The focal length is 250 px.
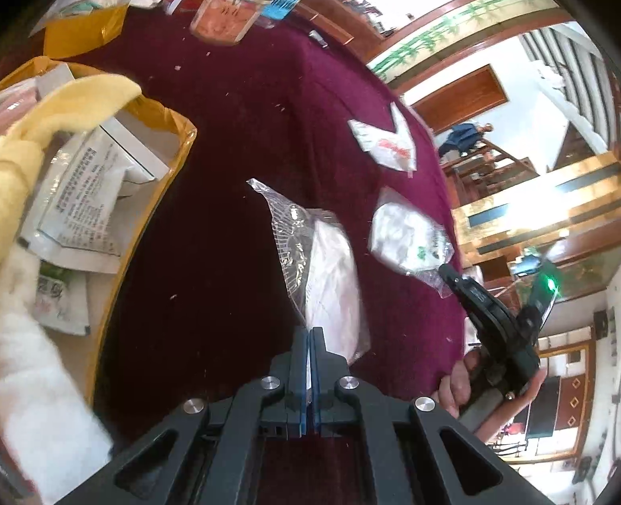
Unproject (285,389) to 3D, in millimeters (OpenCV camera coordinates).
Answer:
(-8, 48, 76)

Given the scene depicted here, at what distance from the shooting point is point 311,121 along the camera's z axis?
0.273 m

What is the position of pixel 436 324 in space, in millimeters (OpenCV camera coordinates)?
(199, 109, 336)

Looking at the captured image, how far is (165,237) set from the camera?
13.5cm

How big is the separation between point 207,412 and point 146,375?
74 mm

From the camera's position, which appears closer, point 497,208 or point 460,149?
point 497,208

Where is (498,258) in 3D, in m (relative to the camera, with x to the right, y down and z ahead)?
(1.834, 0.027, 1.876)

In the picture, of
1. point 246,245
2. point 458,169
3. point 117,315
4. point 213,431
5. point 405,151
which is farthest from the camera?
point 458,169

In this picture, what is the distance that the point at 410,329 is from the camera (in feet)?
0.919

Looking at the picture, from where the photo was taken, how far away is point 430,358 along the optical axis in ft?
0.986

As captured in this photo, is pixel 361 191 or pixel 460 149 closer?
pixel 361 191

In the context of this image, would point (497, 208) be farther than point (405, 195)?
Yes

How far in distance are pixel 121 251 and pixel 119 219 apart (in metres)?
0.021

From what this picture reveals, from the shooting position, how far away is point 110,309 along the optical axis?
0.315 feet

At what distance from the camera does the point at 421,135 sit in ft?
2.031

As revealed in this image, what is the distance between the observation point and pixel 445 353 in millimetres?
339

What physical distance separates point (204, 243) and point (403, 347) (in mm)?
240

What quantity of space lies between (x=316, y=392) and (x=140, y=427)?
0.111 m

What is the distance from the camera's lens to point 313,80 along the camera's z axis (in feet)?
1.052

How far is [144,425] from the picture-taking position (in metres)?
0.089

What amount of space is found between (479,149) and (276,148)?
335.5cm

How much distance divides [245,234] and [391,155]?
0.265 m

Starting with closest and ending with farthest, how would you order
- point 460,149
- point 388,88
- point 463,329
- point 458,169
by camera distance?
1. point 463,329
2. point 388,88
3. point 460,149
4. point 458,169
